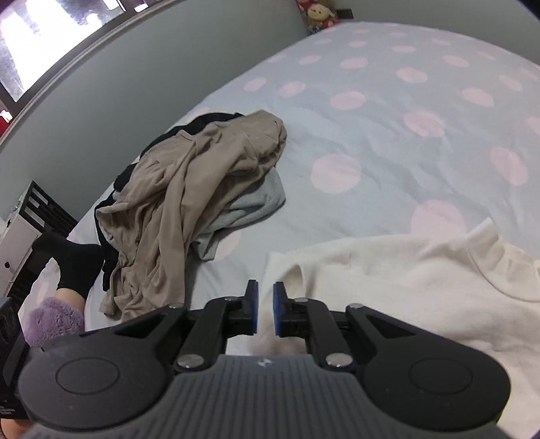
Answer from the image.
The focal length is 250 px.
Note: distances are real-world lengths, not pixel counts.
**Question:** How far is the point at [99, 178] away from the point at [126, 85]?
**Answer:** Around 21.1 inches.

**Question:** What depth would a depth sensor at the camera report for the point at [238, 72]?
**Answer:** Around 55.2 inches.

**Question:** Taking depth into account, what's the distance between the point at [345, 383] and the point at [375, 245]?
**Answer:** Around 8.7 inches.

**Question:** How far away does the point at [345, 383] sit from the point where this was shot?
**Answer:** Around 1.8 inches.

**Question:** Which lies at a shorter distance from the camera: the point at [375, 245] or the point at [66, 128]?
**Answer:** The point at [375, 245].

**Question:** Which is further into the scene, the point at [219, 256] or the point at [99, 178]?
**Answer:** The point at [99, 178].

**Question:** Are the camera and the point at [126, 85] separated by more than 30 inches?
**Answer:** Yes.

